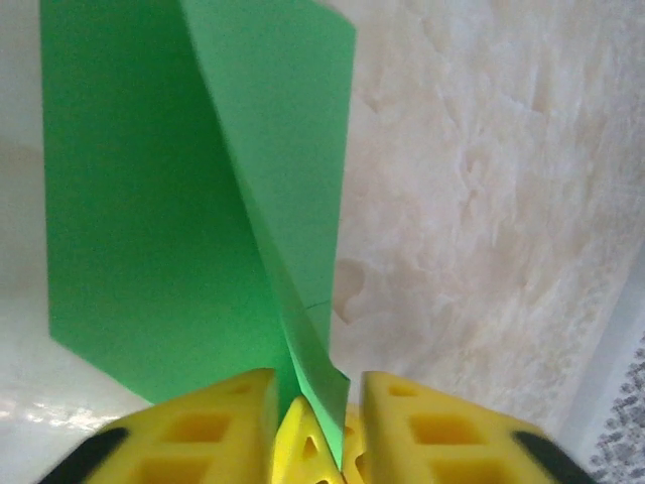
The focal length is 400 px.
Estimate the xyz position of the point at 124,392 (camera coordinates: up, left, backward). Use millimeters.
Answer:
(-46, 60, -123)

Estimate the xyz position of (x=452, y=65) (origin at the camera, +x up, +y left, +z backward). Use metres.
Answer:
(0.085, -0.064, -0.186)

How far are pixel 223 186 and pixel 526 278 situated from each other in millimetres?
286

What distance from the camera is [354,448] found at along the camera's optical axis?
5.07 inches

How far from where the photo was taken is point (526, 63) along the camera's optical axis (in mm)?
231

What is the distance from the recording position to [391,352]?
21.8 centimetres

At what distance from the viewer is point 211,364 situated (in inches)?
5.44

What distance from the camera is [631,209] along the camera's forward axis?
0.498m

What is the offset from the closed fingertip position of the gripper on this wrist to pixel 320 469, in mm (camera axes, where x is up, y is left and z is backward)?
(-34, -1, -27)

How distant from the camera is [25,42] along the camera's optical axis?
0.087 meters

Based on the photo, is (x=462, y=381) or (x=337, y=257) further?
(x=462, y=381)

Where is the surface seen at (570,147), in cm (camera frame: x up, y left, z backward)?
(7.7, -20.2, -31.1)

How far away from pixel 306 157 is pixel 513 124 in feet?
0.533

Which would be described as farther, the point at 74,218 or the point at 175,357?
the point at 175,357

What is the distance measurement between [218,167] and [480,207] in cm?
17.5

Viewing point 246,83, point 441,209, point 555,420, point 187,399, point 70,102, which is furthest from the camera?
point 555,420

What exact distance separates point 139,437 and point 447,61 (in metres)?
0.191

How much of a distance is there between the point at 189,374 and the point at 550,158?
28.8cm

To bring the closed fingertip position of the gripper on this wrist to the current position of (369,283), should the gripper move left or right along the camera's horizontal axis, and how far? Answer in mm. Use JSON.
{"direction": "right", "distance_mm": 25}

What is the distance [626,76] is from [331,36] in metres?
0.354

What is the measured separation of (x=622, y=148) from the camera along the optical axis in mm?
403

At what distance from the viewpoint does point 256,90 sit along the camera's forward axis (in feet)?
0.404

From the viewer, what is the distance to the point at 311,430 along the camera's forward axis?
0.402ft

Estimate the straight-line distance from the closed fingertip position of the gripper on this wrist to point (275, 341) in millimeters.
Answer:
60

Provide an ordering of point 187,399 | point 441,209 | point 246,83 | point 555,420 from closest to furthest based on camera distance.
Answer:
point 187,399
point 246,83
point 441,209
point 555,420

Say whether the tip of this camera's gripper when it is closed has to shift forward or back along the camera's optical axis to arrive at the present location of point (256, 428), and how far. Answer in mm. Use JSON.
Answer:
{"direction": "back", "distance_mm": 26}

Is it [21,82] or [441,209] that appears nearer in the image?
[21,82]
